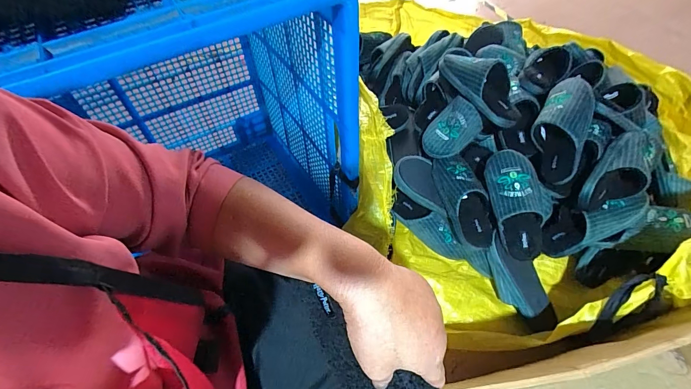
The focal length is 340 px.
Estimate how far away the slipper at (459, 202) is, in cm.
81.6
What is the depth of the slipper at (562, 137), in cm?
78.7
